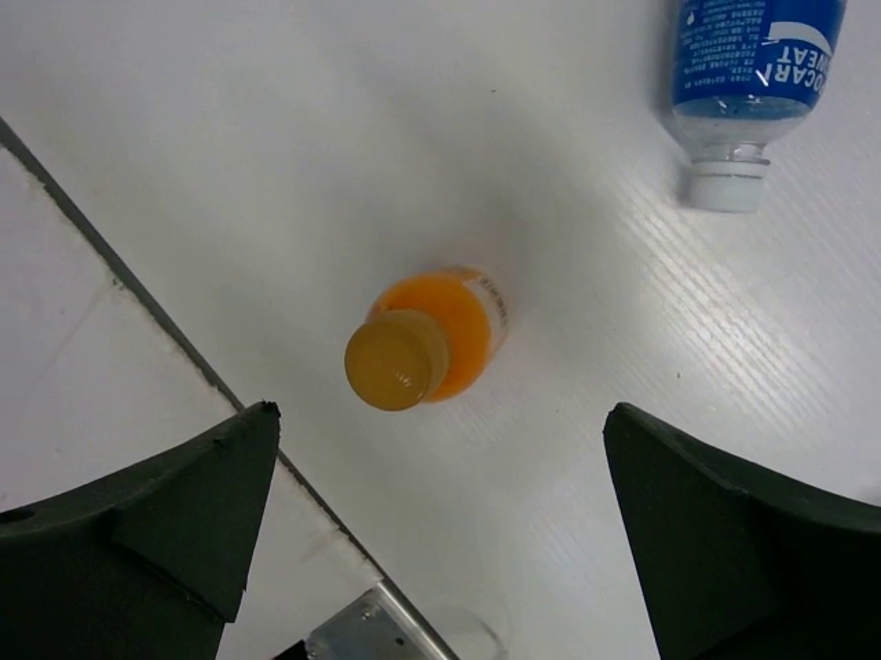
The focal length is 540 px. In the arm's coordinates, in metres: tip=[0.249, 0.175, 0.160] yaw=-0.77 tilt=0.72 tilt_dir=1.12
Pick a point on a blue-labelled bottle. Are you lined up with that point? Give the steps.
Blue-labelled bottle: at (753, 58)
Going straight down, the gripper lands at: (522, 320)
Gap right in the image ≈ 0.098 m
Gap up in the image ≈ 0.117 m
Image right, in the arm's axes = (cos(yaw), sin(yaw)) = (cos(-0.77), sin(-0.77)) = (0.718, -0.696)
Image up, in the arm's axes = (-sin(yaw), cos(yaw)) = (0.696, 0.718)
Move = gap right × image right + gap up × image up = 0.098 × (0.718, -0.696) + 0.117 × (0.696, 0.718) = (0.152, 0.016) m
Goal = tip + move = (0.249, 0.175) + (0.152, 0.016) = (0.401, 0.191) m
Distance to move = √(0.152² + 0.016²) = 0.153 m
Lined up (within 0.02 m)? 0.153 ≥ 0.02, so no
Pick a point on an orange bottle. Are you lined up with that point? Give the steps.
Orange bottle: at (435, 329)
Going straight down, the gripper lands at: (522, 320)
Gap right in the image ≈ -0.024 m
Gap up in the image ≈ 0.010 m
Image right, in the arm's axes = (cos(yaw), sin(yaw)) = (cos(-0.77), sin(-0.77)) = (0.718, -0.696)
Image up, in the arm's axes = (-sin(yaw), cos(yaw)) = (0.696, 0.718)
Move = gap right × image right + gap up × image up = -0.024 × (0.718, -0.696) + 0.010 × (0.696, 0.718) = (-0.010, 0.024) m
Goal = tip + move = (0.249, 0.175) + (-0.010, 0.024) = (0.239, 0.199) m
Distance to move = √((-0.010)² + 0.024²) = 0.026 m
Lined up (within 0.02 m)? 0.026 ≥ 0.02, so no
